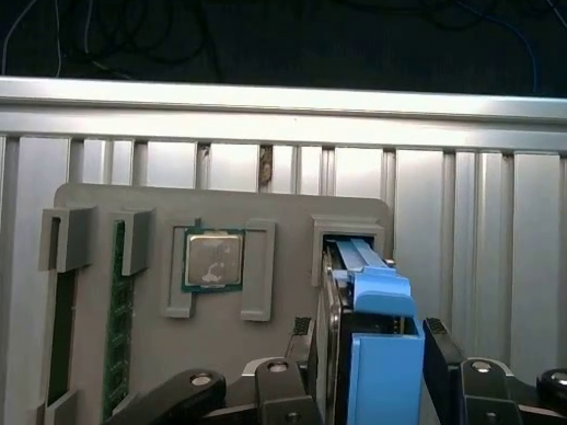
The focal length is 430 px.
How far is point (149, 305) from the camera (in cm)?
26.1
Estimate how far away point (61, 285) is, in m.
0.250
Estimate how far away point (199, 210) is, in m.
0.262
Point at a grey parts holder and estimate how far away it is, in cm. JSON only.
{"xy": [178, 331], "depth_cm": 26.2}
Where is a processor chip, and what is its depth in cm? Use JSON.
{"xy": [212, 250], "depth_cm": 25.7}
